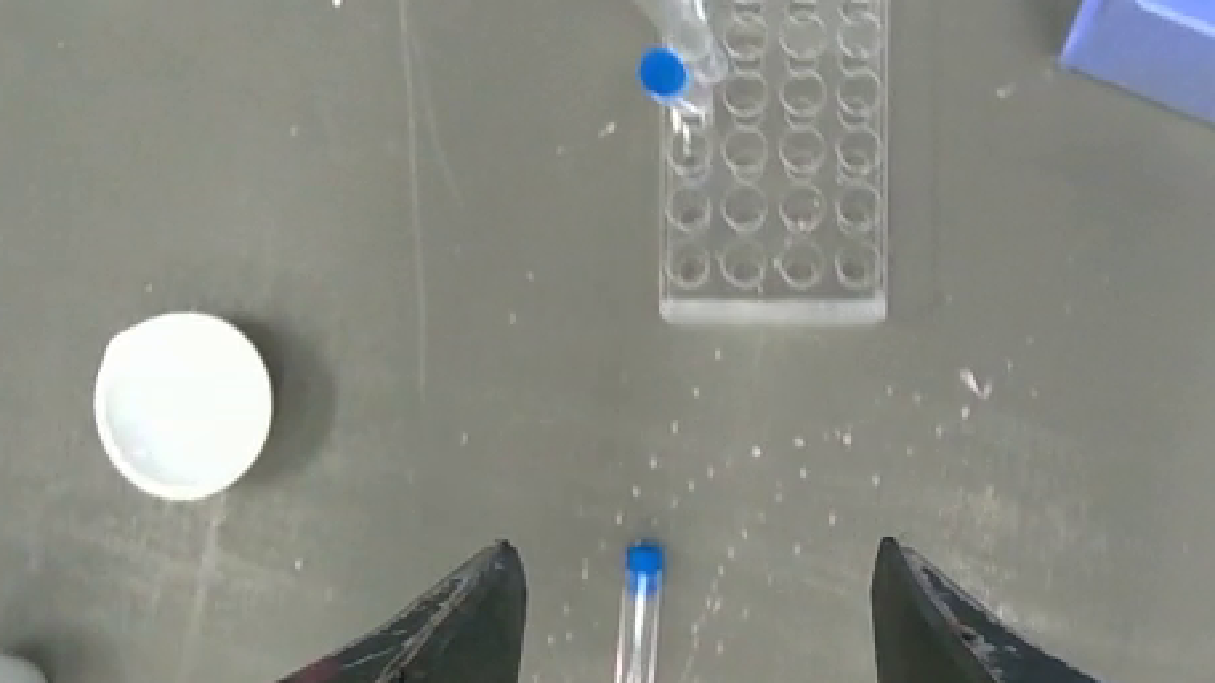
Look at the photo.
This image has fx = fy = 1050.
- The small pale round dish — how wide is it in reality? Spell it out.
- sixty-five millimetres
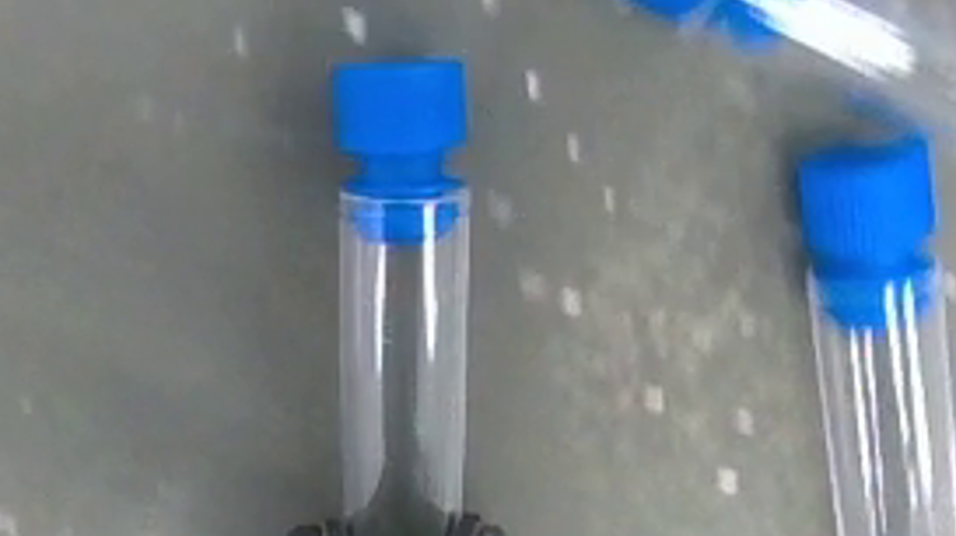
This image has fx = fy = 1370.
- The blue cap at [866, 194] — how wide is it in reality? Spell it out.
- twelve millimetres
